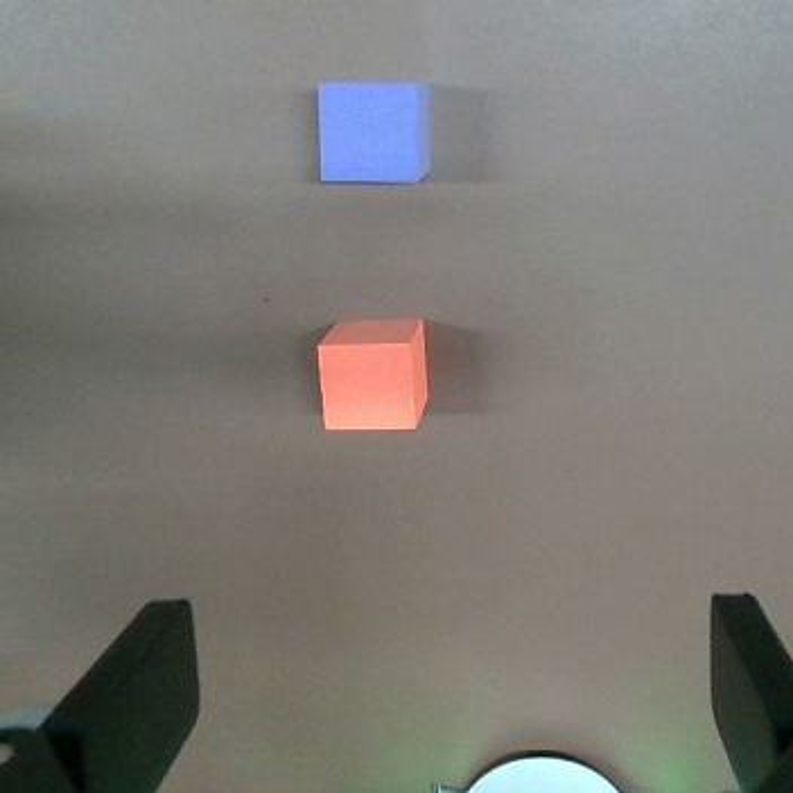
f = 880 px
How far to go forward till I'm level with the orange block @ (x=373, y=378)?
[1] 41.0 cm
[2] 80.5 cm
[1]
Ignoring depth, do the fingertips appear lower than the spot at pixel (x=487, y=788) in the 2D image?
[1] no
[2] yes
[1]
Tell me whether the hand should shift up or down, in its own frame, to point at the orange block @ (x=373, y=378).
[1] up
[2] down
[2]
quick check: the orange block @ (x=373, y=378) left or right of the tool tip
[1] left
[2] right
[1]
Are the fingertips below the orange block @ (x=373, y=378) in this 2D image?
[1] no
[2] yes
[2]
